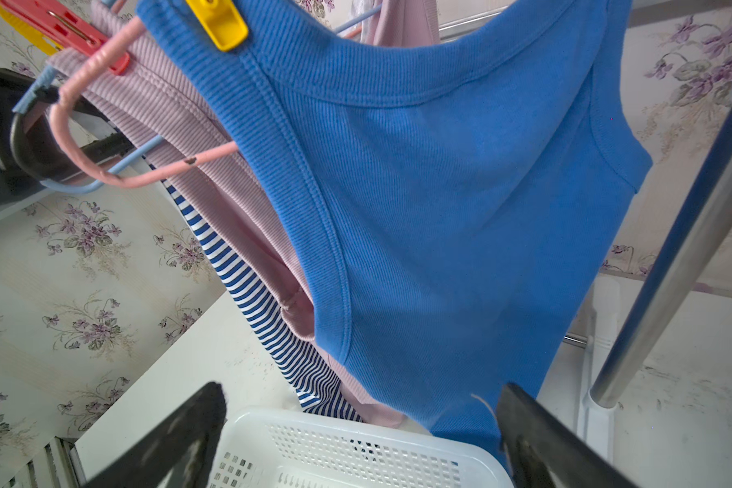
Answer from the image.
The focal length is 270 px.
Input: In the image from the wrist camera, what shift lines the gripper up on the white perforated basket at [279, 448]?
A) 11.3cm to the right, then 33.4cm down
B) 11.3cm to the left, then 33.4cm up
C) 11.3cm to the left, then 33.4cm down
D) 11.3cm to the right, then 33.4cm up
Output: C
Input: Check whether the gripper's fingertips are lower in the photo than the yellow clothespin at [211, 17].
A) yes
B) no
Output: A
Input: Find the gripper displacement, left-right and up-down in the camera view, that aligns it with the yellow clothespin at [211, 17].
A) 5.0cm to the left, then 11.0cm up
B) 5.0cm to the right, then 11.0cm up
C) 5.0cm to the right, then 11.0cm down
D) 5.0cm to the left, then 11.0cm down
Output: A
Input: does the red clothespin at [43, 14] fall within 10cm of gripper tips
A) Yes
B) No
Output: B
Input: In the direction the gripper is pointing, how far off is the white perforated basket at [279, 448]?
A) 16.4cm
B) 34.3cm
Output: A
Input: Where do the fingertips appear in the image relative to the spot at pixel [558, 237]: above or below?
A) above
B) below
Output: B
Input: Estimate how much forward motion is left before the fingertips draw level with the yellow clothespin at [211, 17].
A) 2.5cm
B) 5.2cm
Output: B
